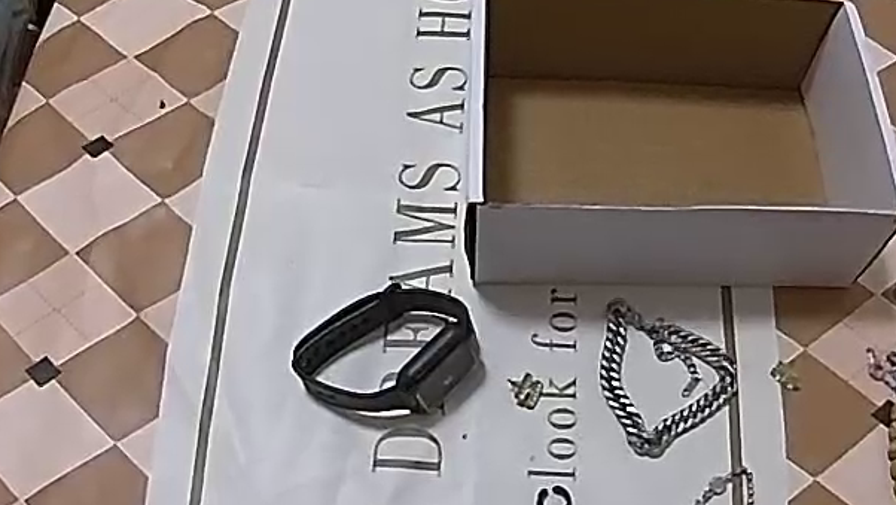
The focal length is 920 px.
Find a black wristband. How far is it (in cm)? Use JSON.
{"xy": [424, 382], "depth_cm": 35.9}
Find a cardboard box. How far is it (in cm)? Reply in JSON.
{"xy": [655, 133], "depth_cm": 44.3}
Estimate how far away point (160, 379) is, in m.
0.38
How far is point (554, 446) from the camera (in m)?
0.38
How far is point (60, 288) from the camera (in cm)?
40.1
